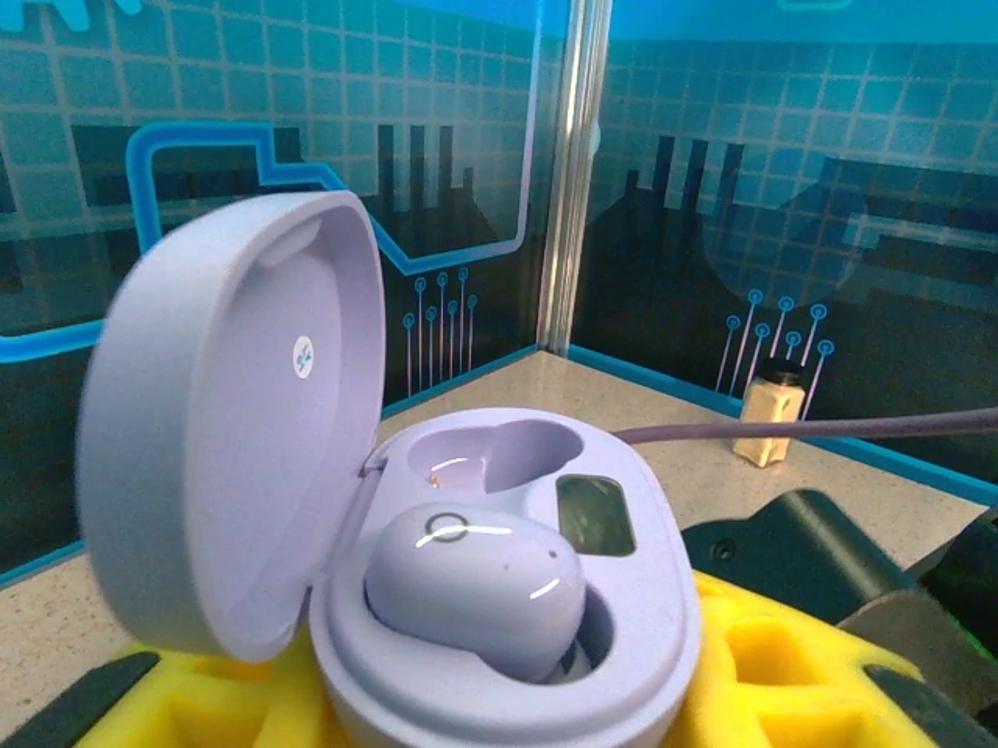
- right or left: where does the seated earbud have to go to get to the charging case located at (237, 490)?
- left
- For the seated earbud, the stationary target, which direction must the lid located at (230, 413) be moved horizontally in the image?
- right
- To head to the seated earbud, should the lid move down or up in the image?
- down
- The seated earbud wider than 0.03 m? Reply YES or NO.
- NO
